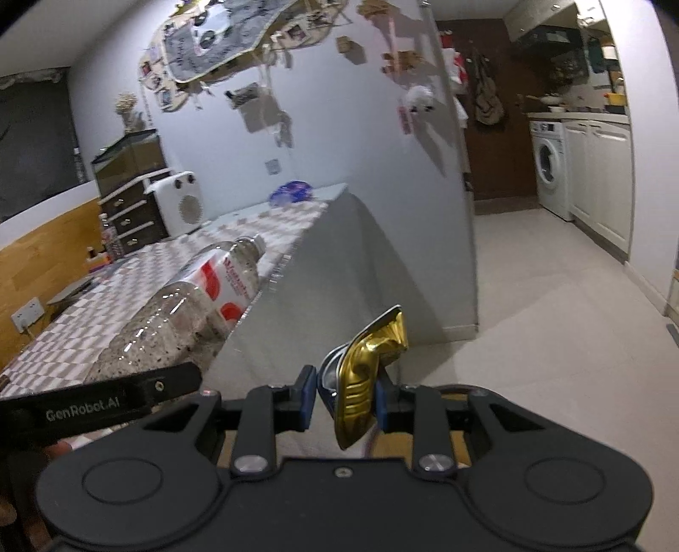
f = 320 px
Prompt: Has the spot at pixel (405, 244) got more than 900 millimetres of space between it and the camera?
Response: Yes

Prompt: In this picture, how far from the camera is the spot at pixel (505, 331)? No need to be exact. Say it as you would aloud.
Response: One thousand two hundred eighty-six millimetres

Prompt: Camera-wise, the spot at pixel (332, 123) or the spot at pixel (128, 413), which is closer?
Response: The spot at pixel (128, 413)

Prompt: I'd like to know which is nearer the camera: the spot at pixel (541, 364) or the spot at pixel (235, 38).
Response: The spot at pixel (235, 38)

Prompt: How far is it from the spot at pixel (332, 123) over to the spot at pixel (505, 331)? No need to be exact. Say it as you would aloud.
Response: One thousand one hundred sixteen millimetres

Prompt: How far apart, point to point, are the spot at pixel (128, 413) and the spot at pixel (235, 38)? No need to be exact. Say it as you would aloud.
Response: One thousand two hundred seventy-nine millimetres

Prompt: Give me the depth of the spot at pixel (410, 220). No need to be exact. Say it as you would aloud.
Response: One thousand one hundred seventeen millimetres

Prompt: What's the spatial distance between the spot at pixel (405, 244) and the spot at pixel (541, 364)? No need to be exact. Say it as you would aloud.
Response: Seven hundred twenty-four millimetres

